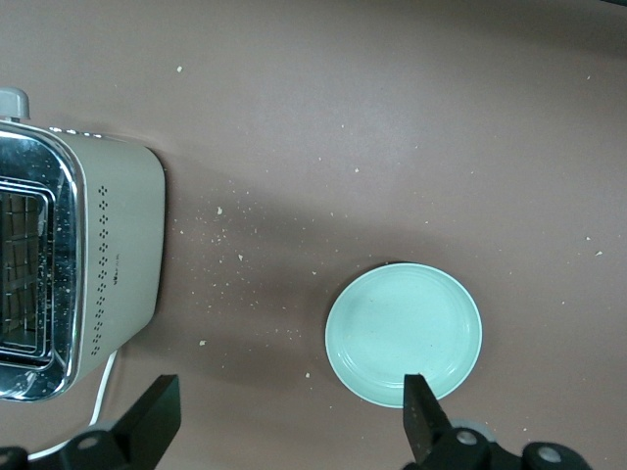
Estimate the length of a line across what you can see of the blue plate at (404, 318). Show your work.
Real size: about 19.9 cm
Opposite edges: (327, 351), (479, 316)
Size in the image = sqrt((479 - 327)^2 + (351 - 316)^2) = 156 px
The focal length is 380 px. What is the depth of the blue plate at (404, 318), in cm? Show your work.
Depth = focal length * real size / size in the image = 380 * 19.9 / 156 = 48.5 cm
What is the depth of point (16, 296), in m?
0.344
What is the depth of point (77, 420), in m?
0.553
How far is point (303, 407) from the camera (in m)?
0.535
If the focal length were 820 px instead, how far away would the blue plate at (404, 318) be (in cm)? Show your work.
Depth = focal length * real size / size in the image = 820 * 19.9 / 156 = 104.6 cm
